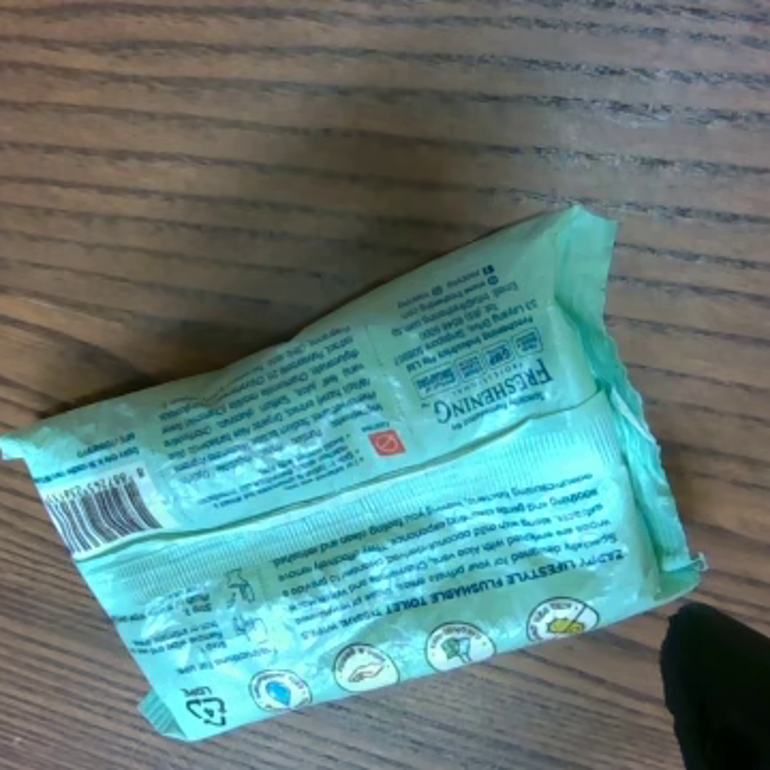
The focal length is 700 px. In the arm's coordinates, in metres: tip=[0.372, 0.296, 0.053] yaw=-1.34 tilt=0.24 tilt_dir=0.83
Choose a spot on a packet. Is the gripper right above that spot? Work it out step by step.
Packet: pixel (360, 512)
Going straight down, the gripper lands at: (356, 531)
Gap right in the image ≈ 0.001 m
Gap up in the image ≈ 0.004 m
Image right, in the arm's axes = (cos(yaw), sin(yaw)) = (cos(-1.34), sin(-1.34)) = (0.229, -0.973)
Image up, in the arm's axes = (-sin(yaw), cos(yaw)) = (0.973, 0.229)
Move = gap right · image right + gap up · image up = 0.001 · (0.229, -0.973) + 0.004 · (0.973, 0.229) = (0.004, 0.000) m
New position = tip + move = (0.372, 0.296) + (0.004, 0.000) = (0.376, 0.296) m
Length of the move = √(0.004² + 0.000²) = 0.004 m
Lined up (within 0.02 m)? 0.004 < 0.02, so yes
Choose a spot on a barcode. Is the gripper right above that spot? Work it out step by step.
Barcode: pixel (97, 512)
Going straight down, the gripper lands at: (356, 531)
Gap right in the image ≈ -0.051 m
Gap up in the image ≈ 0.000 m
Image right, in the arm's axes = (cos(yaw), sin(yaw)) = (cos(-1.34), sin(-1.34)) = (0.229, -0.973)
Image up, in the arm's axes = (-sin(yaw), cos(yaw)) = (0.973, 0.229)
Move = gap right · image right + gap up · image up = -0.051 · (0.229, -0.973) + 0.000 · (0.973, 0.229) = (-0.012, 0.050) m
New position = tip + move = (0.372, 0.296) + (-0.012, 0.050) = (0.360, 0.346) m
Length of the move = √((-0.012)² + 0.050²) = 0.051 m
Lined up (within 0.02 m)? 0.051 ≥ 0.02, so no
